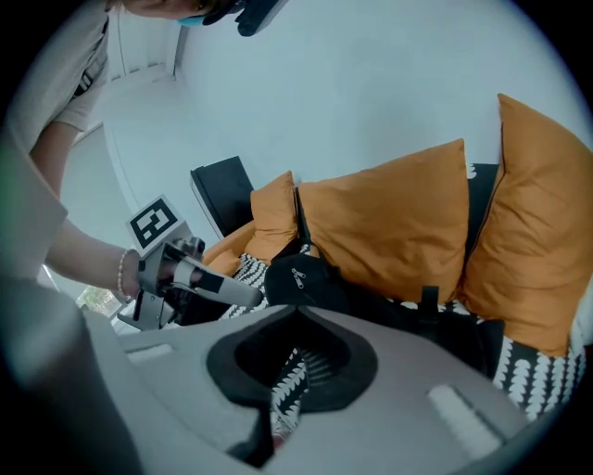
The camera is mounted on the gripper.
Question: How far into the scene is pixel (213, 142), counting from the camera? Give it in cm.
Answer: 112.3

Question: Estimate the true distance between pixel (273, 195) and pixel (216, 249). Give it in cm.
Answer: 49.6

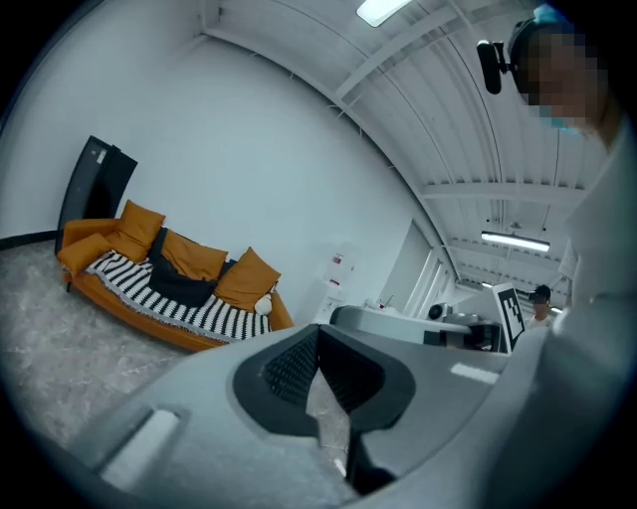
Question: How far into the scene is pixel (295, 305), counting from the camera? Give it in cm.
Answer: 167.3

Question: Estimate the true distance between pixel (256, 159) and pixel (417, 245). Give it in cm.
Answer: 323.0

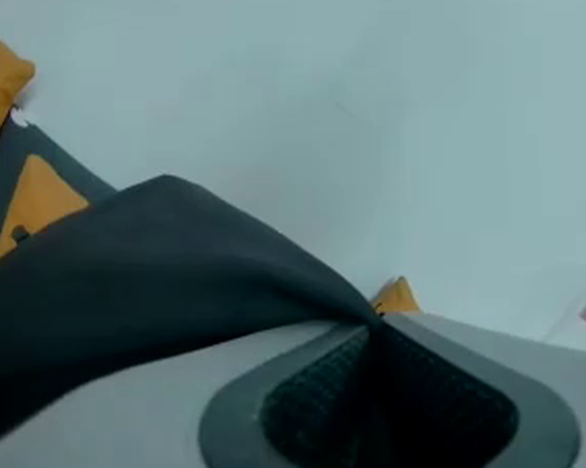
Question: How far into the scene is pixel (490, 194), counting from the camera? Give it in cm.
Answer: 65.8

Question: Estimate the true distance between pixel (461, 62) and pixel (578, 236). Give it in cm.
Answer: 78.6

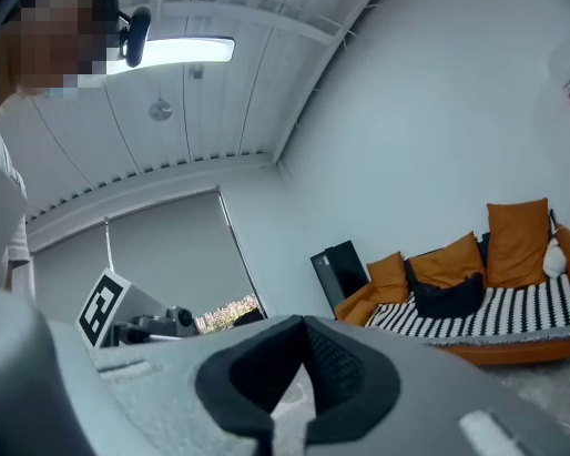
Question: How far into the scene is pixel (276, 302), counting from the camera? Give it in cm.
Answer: 196.4

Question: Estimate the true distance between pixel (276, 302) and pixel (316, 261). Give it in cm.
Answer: 71.2

